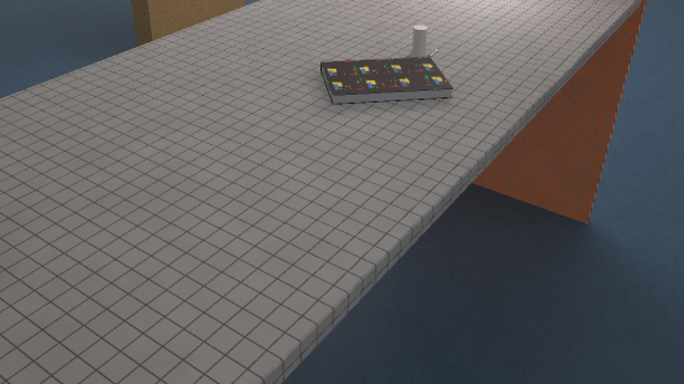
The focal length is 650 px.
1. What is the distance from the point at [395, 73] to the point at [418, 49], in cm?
13
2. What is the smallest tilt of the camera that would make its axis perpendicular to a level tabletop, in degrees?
56
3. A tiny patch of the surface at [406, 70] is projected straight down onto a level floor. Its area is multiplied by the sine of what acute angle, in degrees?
90
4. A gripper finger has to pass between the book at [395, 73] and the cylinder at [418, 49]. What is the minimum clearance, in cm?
5
